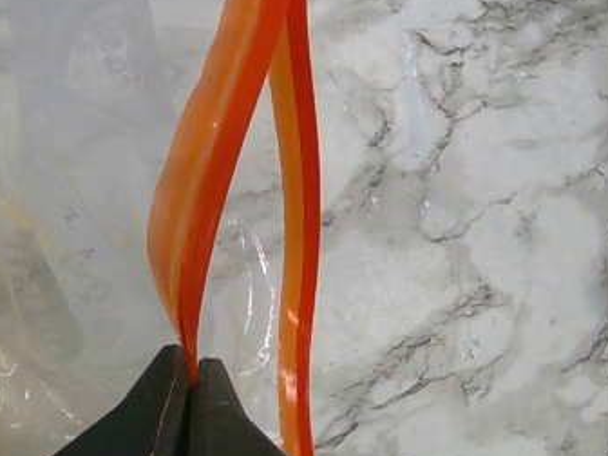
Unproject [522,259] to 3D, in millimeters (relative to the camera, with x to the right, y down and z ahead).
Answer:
(110, 17, 377)

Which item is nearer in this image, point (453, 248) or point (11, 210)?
point (11, 210)

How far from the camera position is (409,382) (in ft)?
1.157

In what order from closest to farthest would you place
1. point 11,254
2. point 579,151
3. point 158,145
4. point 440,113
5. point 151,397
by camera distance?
1. point 151,397
2. point 11,254
3. point 158,145
4. point 440,113
5. point 579,151

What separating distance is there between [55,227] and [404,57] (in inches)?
7.11

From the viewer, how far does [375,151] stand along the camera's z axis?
34.4 cm

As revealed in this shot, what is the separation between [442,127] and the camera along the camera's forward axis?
35.7 centimetres

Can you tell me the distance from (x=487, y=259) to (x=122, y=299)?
0.184 m

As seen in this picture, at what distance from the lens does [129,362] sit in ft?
0.978

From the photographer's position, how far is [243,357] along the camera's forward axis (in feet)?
1.045

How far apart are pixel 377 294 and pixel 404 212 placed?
0.135 feet

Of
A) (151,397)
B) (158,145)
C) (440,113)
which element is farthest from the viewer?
(440,113)

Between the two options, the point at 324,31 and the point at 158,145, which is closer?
the point at 158,145

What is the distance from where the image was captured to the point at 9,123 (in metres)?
0.279

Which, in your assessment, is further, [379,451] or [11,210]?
[379,451]

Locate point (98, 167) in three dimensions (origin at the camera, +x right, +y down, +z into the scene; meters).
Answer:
(-0.087, -0.026, 0.293)

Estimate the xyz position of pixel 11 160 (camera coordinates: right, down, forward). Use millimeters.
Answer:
(-119, -28, 279)

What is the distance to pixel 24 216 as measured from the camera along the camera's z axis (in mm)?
281

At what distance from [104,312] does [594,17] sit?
29.0cm

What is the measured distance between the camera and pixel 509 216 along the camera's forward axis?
373 millimetres

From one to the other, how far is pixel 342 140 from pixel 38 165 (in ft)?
0.452

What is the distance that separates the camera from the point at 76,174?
290 millimetres

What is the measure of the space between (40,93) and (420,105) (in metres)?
0.176
